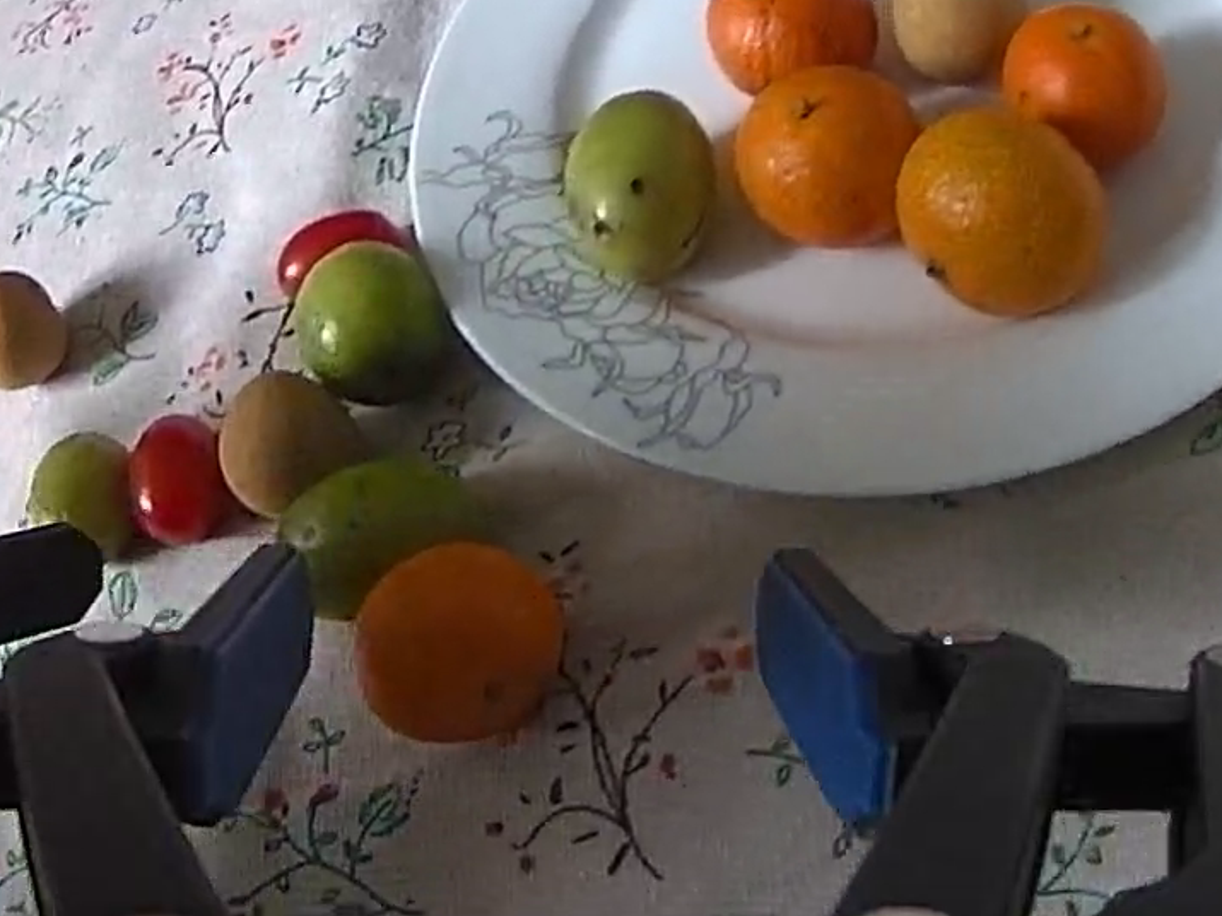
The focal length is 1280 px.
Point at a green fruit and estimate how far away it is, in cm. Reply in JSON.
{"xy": [634, 164], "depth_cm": 22.6}
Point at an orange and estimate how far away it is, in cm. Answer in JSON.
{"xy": [995, 195], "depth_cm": 18.6}
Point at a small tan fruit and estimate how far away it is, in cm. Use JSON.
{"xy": [9, 325], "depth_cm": 28.9}
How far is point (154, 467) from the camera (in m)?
0.25
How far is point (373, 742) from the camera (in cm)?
20.8
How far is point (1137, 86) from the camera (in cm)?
19.8
